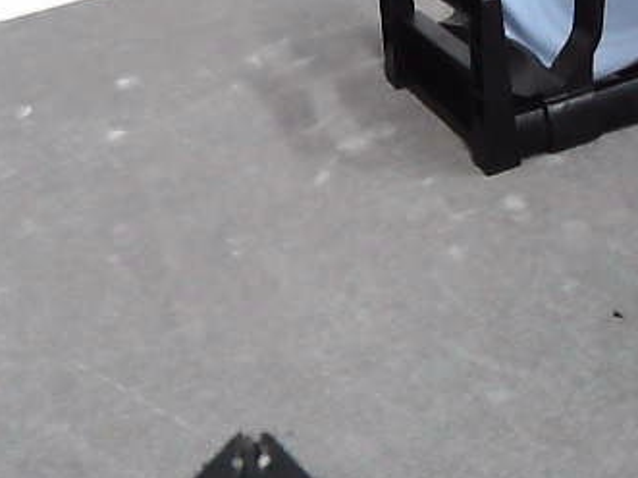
Depth estimate for the spot at pixel (89, 426), please. Measure in cm. Reply in plain English. In this image, the depth of the spot at pixel (89, 426) is roughly 29.3 centimetres.
distance from camera to the spot at pixel (365, 328)? Measure in cm. Reply in plain English. The camera is separated from the spot at pixel (365, 328) by 31.6 centimetres.
At what distance from the camera does the spot at pixel (236, 344) appear? Measure in cm. Reply in plain English. The spot at pixel (236, 344) has a depth from the camera of 31.9 centimetres.
In this image, which is closer: the spot at pixel (415, 440) or the spot at pixel (56, 320)? Reply in plain English. Looking at the spot at pixel (415, 440) and the spot at pixel (56, 320), what sits nearer the lens is the spot at pixel (415, 440).
